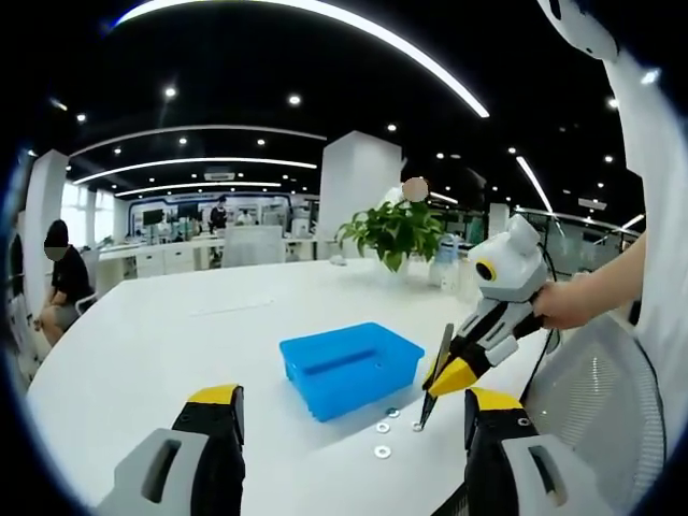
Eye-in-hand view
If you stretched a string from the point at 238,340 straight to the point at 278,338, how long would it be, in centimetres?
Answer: 8.1
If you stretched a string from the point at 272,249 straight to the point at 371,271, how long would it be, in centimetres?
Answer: 91.1
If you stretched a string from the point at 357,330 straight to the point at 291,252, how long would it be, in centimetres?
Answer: 340.5
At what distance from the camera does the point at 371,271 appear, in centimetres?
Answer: 105.9
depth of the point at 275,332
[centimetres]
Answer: 42.7
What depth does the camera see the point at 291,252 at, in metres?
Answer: 3.561
